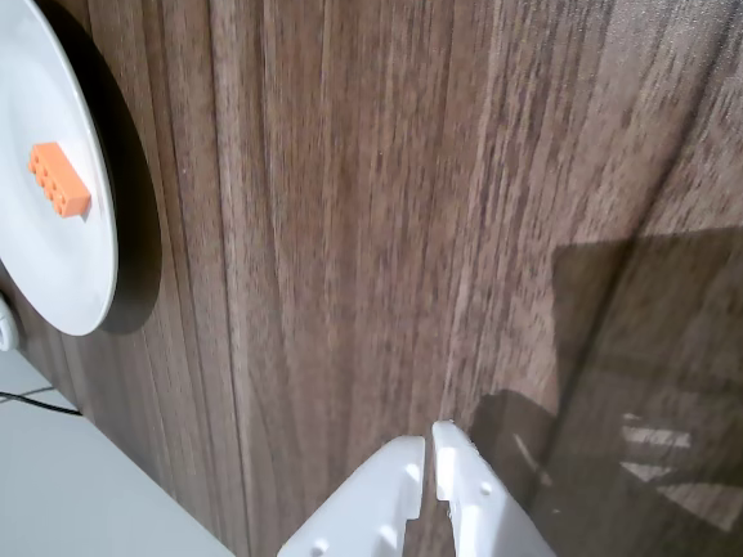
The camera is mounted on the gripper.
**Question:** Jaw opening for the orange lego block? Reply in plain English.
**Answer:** roughly 0.7 inches

